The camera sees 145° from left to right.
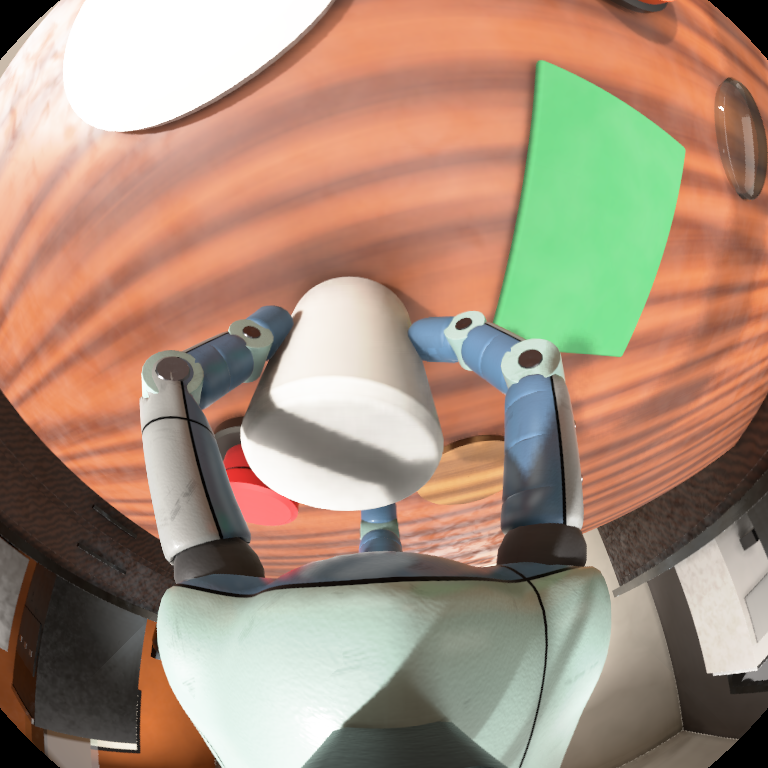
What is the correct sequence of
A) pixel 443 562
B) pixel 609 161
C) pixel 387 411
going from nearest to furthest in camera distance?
1. pixel 443 562
2. pixel 387 411
3. pixel 609 161

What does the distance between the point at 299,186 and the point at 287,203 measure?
0.011 meters

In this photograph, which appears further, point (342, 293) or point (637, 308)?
point (637, 308)

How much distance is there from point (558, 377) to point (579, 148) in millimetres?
141

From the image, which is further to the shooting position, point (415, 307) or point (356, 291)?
point (415, 307)

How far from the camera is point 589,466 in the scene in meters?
0.310

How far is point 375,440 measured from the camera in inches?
3.54

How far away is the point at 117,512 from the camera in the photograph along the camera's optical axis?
1.222m

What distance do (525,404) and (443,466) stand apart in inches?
8.02

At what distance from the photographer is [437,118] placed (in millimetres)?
104

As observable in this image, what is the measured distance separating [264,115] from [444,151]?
3.53 inches

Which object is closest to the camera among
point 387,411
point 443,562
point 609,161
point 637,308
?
point 443,562

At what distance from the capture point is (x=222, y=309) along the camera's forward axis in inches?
6.32

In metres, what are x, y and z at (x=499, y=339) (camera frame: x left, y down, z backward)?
(-0.036, -0.014, -0.088)

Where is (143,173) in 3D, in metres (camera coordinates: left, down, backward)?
(0.132, -0.116, -0.100)

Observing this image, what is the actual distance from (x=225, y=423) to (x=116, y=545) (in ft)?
6.473

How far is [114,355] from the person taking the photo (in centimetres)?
17.0

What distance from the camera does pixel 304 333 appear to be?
10.3 centimetres

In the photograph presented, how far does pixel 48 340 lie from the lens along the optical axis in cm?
14.8

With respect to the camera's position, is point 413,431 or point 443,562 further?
point 413,431

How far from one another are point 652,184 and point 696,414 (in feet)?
1.275

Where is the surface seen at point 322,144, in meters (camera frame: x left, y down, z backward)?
(0.029, -0.113, -0.110)

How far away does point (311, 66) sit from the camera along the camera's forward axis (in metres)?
0.082
